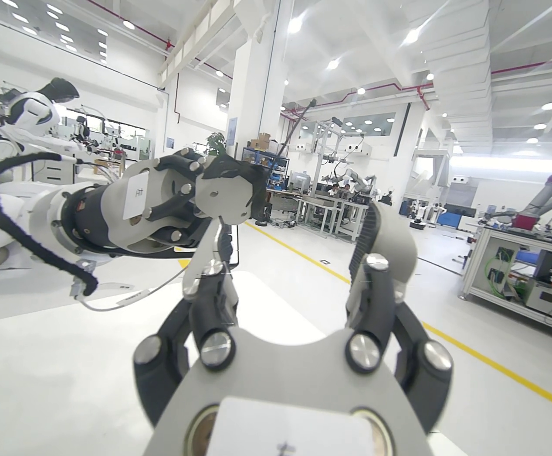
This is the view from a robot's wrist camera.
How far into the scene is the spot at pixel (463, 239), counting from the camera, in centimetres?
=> 546.0 centimetres
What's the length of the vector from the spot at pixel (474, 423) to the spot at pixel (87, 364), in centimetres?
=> 166.9 centimetres
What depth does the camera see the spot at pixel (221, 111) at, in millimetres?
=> 6663 millimetres
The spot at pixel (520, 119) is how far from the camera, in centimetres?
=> 435.3 centimetres
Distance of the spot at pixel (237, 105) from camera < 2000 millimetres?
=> no
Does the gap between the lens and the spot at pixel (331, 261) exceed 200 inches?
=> no
